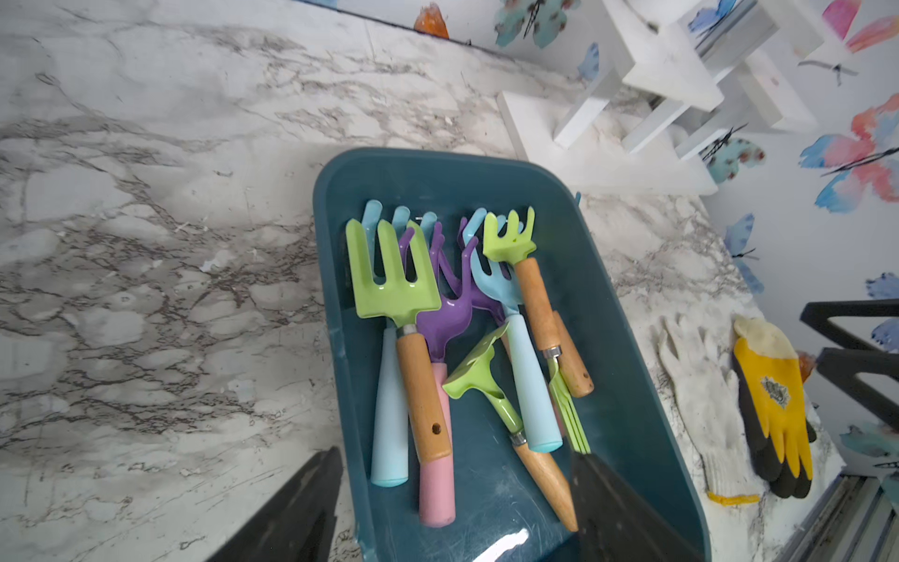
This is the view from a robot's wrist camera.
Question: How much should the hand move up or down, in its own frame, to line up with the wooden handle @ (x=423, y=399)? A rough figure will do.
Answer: down 7 centimetres

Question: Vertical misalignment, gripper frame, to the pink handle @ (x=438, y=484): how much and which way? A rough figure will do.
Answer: down 12 centimetres

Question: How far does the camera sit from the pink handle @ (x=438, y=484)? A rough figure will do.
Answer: 21 centimetres

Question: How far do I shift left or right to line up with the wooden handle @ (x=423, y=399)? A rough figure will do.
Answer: left 2 centimetres

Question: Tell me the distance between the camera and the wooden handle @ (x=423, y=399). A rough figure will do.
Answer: 21 centimetres

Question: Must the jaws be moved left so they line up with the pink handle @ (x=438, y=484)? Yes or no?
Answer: yes

